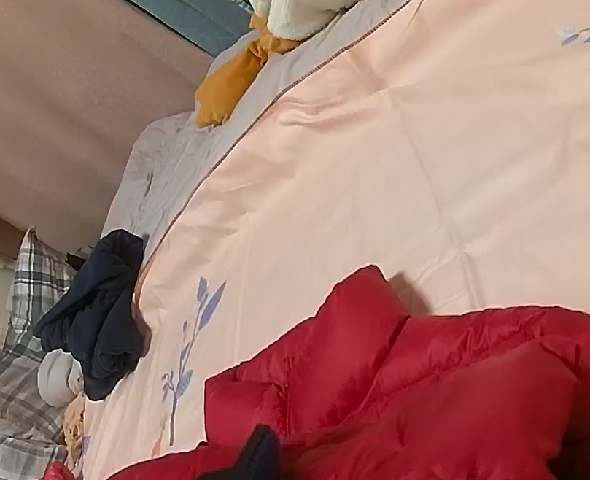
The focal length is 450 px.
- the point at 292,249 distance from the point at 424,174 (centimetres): 16.1
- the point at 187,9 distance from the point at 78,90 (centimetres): 43.5
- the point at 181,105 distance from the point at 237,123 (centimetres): 81.2
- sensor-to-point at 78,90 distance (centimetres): 124.4
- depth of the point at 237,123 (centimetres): 59.2
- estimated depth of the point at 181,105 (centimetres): 131.0
